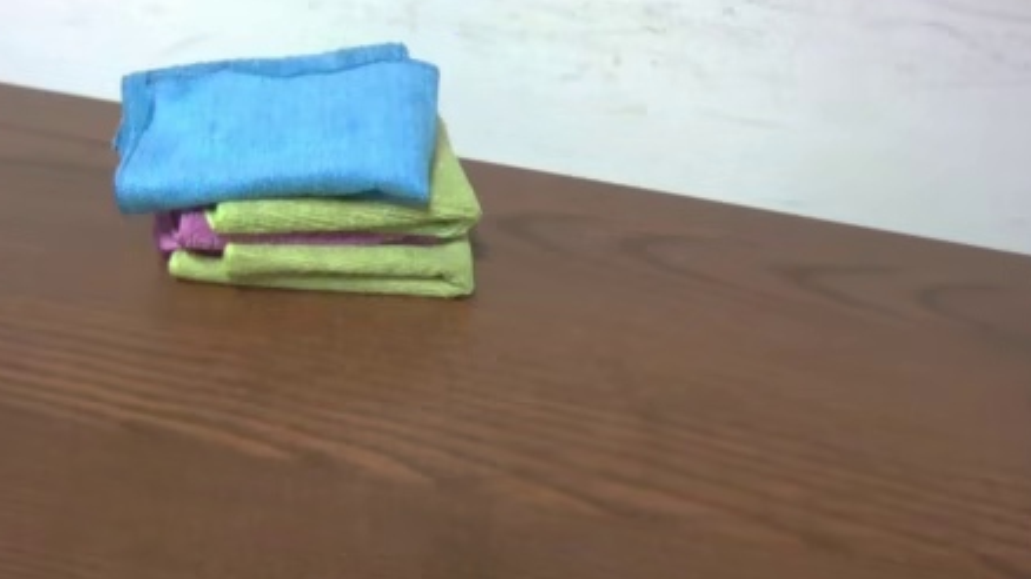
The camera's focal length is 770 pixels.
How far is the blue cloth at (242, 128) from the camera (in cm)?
41.4
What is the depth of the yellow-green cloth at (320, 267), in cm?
41.7
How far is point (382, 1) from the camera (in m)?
0.58
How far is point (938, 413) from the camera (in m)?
0.42
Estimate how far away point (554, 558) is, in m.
0.31
